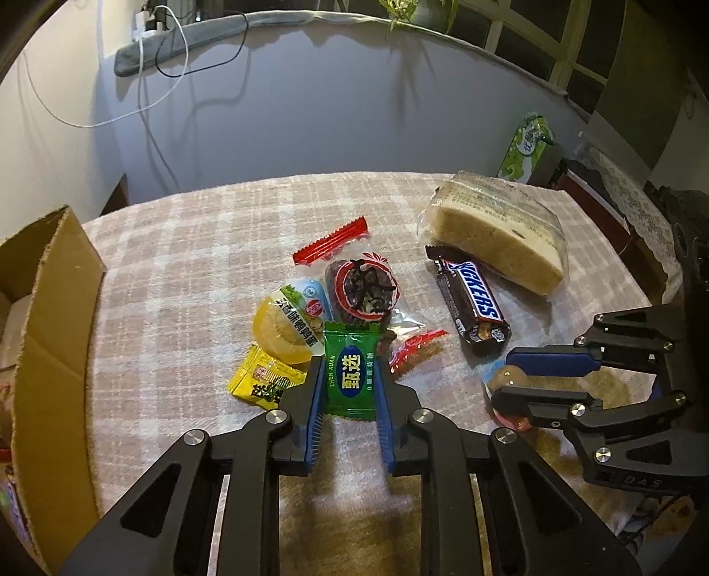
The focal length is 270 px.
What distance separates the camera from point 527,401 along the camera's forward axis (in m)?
0.106

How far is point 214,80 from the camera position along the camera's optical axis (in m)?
0.385

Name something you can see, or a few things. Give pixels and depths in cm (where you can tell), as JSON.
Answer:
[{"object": "counter", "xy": [186, 231], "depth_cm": 18.0}, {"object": "green packet", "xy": [352, 370], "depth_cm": 11.9}, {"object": "box", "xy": [49, 310]}]

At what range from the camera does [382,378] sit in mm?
104

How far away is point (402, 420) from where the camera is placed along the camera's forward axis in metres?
0.080

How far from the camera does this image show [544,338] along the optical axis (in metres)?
0.164

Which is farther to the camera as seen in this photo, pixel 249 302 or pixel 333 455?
pixel 249 302

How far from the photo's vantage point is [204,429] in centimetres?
10.8

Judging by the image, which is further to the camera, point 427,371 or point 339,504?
point 427,371

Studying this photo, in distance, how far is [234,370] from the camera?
129 mm

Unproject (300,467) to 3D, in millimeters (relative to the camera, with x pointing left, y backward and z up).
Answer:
(14, -67, -50)

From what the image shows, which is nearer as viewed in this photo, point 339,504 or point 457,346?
point 339,504

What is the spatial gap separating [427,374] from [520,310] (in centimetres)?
9.8

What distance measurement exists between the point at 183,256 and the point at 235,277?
0.048 m

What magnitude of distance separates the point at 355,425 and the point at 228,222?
167mm

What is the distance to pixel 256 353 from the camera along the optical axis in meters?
0.127

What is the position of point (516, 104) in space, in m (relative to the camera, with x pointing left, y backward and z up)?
(-0.517, -0.570, 0.589)

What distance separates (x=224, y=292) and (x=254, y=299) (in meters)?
0.020
